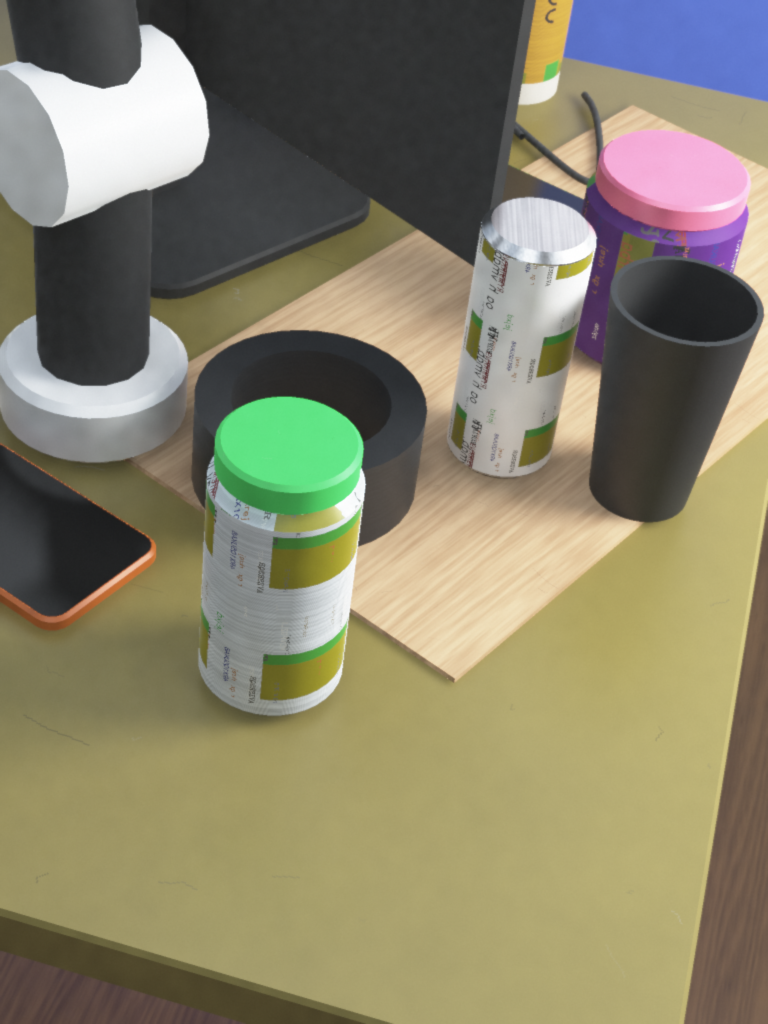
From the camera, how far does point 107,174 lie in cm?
75.9

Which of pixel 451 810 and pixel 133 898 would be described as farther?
pixel 451 810

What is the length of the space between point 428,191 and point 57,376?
20.4cm

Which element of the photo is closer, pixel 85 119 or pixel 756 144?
pixel 85 119

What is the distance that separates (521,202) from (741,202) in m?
0.143

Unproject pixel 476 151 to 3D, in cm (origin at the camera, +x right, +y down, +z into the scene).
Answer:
(4.4, -17.1, 84.6)

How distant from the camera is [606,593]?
0.833 meters

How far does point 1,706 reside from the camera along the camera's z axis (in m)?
0.744

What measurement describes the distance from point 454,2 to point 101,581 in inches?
12.17

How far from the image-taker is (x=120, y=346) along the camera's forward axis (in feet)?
2.753

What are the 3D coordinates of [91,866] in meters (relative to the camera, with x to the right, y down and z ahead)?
(-0.113, 0.137, 0.689)

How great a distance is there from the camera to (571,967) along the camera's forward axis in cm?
67.7

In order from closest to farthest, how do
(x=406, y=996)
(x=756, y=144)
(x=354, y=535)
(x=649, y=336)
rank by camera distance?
(x=406, y=996)
(x=354, y=535)
(x=649, y=336)
(x=756, y=144)

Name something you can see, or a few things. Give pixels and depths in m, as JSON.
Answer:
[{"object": "cup", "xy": [666, 380], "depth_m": 0.802}]

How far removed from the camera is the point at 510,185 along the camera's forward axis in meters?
1.076

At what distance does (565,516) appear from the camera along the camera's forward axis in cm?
86.7

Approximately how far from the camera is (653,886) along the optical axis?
0.709m

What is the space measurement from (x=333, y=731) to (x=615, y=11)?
94.7 centimetres
